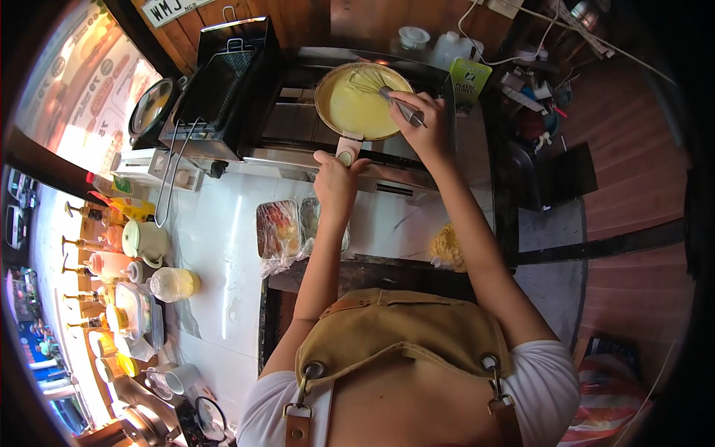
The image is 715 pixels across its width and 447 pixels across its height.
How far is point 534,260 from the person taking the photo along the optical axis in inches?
39.98

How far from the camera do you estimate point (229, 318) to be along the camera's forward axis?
517 millimetres

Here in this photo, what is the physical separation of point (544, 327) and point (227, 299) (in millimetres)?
674

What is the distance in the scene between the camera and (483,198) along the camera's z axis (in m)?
0.573

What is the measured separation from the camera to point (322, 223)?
0.356m

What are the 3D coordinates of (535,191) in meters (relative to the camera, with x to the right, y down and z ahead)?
(1.061, -0.172, 0.999)

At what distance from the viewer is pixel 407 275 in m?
0.536

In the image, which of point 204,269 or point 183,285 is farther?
point 204,269

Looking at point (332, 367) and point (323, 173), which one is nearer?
point (332, 367)

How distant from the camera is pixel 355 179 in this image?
374mm

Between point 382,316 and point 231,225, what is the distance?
50.4 centimetres

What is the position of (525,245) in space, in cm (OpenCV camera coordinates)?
(97.5, 13.8, 101.4)

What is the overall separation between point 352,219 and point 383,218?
2.98 inches

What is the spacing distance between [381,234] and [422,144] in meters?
0.283

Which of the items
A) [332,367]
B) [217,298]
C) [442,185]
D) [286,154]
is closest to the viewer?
[332,367]

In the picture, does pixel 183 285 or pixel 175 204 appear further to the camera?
pixel 175 204

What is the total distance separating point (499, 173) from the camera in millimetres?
564

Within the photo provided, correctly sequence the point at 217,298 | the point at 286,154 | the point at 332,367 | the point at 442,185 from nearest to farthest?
the point at 332,367, the point at 442,185, the point at 286,154, the point at 217,298

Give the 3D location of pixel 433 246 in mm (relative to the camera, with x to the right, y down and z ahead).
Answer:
(195, 61, 523)

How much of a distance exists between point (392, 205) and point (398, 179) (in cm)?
9.0

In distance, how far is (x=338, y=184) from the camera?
0.352m

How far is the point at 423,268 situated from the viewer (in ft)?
1.757

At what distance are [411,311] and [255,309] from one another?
43.8cm
